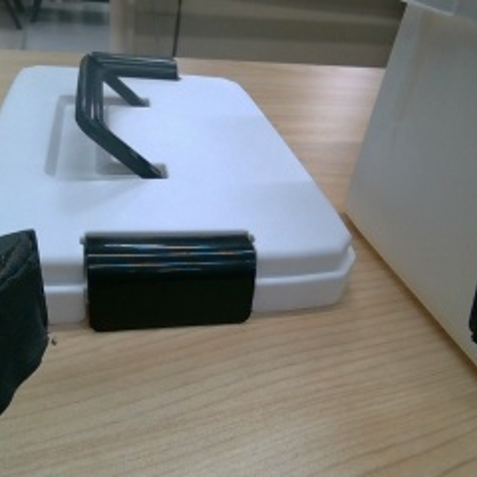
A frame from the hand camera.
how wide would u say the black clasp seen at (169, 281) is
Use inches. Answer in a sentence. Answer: The black clasp seen at (169, 281) is roughly 1.5 inches across.
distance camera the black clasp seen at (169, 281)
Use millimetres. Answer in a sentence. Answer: The estimated depth of the black clasp seen at (169, 281) from the camera is 167 millimetres.
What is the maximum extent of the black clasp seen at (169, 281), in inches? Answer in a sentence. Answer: The object referred to as the black clasp seen at (169, 281) is roughly 2.6 inches long.
